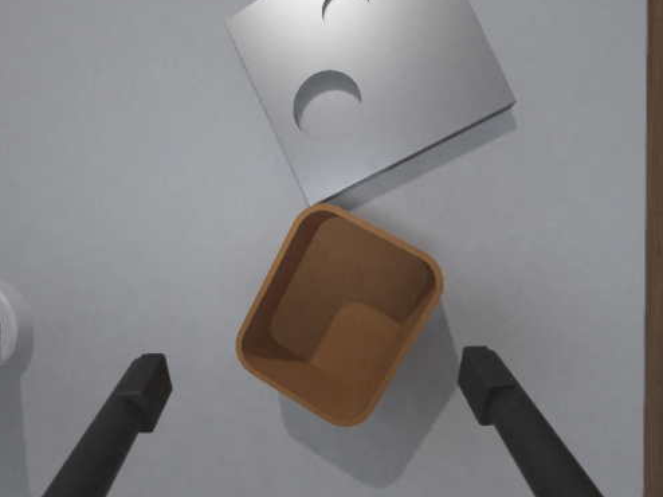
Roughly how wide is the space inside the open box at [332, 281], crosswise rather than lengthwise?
9.7 centimetres
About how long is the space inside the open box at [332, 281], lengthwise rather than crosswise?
12.2 centimetres
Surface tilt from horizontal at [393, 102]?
0°
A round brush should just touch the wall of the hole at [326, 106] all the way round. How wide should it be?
5.4 centimetres
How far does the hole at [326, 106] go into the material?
1.2 centimetres
